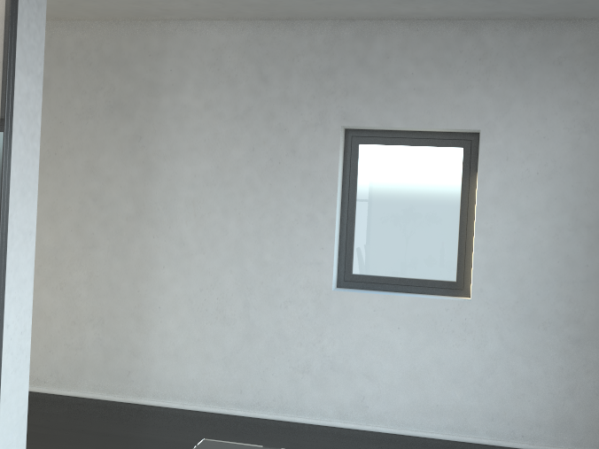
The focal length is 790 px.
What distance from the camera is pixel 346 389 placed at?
17.3 feet

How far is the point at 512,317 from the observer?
5.05m

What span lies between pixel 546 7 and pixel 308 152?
5.63 ft

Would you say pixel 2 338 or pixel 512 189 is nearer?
pixel 2 338

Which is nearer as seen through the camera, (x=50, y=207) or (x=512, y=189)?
(x=512, y=189)

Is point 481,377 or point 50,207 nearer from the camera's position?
point 481,377

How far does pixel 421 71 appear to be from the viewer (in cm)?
513

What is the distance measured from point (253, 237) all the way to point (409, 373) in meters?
1.37

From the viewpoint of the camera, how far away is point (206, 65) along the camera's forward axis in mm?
5402

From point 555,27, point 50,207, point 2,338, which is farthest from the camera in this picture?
point 50,207

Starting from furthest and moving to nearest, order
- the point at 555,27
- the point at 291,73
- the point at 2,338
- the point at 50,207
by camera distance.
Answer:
the point at 50,207 → the point at 291,73 → the point at 555,27 → the point at 2,338

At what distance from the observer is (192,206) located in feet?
17.8

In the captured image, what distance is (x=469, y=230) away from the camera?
17.3 feet

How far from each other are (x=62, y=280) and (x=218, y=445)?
3587mm

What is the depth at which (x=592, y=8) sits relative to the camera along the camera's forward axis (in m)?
4.64

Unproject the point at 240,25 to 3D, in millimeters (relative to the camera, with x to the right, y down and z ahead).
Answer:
(-404, -1365, 5349)

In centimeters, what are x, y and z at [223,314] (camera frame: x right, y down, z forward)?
(-52, 62, 541)

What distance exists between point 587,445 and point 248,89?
3.16 metres

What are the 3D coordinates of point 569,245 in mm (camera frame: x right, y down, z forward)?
(1682, 132, 4972)

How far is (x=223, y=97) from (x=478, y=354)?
2404mm

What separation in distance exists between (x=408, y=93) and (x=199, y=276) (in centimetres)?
188

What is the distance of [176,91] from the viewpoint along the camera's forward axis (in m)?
5.45

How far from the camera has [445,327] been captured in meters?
5.13
